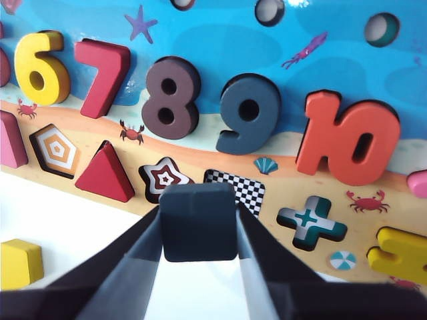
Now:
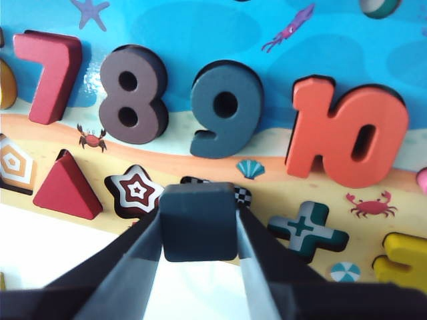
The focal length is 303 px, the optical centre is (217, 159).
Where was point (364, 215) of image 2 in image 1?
[361, 210]
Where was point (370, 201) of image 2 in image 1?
[367, 198]
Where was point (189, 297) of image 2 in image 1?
[204, 275]
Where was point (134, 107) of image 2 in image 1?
[172, 108]
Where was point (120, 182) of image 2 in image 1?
[151, 171]
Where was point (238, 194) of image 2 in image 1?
[253, 187]
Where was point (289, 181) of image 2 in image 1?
[298, 178]
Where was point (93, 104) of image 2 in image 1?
[135, 103]
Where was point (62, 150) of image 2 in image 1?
[104, 141]
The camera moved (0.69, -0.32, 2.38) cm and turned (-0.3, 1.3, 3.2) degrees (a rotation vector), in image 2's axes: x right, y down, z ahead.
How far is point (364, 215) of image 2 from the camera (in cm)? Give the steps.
Match in image 1: (361, 210)
Lens distortion: small
Corrected for the turn = (361, 210) rotated by (0.3, -1.3, -3.2) degrees = (355, 200)
Disparity in y = 200 − 215 = -15 px
Pixels from centre = 200 − 159 = 41 px
Depth = (focal length × move down − pixels from centre × move ahead) ÷ disparity = (303 × (-0.32) − 41 × 2.38) ÷ (-15) = (-96.96 − 97.58) ÷ (-15) = -194.54 ÷ (-15) = 13.0 cm
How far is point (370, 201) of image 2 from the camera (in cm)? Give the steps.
Match in image 1: (367, 198)
Lens distortion: small
Corrected for the turn = (367, 198) rotated by (0.3, -1.3, -3.2) degrees = (360, 188)
Disparity in y = 188 − 201 = -13 px
Pixels from centre = 188 − 159 = 29 px
Depth = (focal length × move down − pixels from centre × move ahead) ÷ disparity = (303 × (-0.32) − 29 × 2.38) ÷ (-13) = (-96.96 − 69.02) ÷ (-13) = -165.98 ÷ (-13) = 12.8 cm
